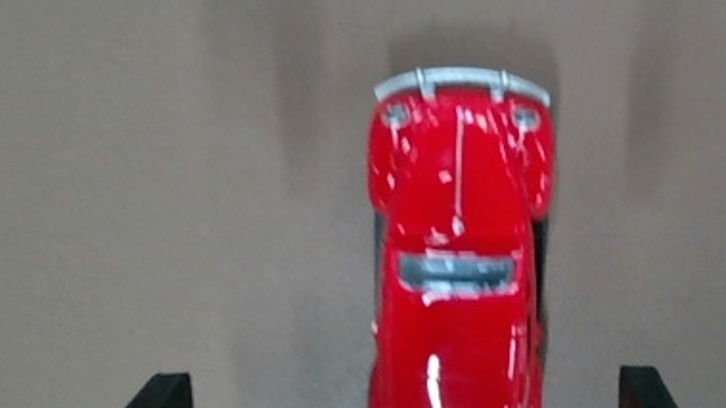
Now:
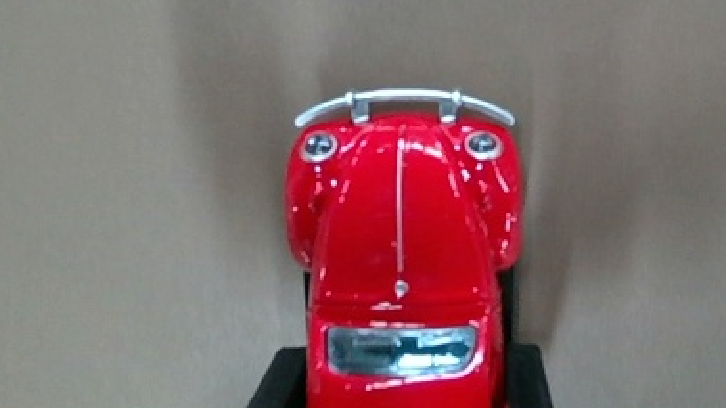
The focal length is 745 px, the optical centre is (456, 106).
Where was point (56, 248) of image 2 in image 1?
out of view
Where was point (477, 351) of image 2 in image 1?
moved
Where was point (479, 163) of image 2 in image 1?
moved
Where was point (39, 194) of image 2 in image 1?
out of view
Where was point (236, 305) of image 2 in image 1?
out of view
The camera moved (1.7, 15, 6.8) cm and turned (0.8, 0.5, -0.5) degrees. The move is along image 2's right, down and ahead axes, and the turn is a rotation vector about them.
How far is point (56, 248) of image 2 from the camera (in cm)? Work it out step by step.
Same point in image 1: out of view, so can't triangulate
Depth ≈ 15.8 cm
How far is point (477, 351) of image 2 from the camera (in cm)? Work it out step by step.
Same point in image 1: it moved, so can't triangulate
Depth ≈ 13.1 cm
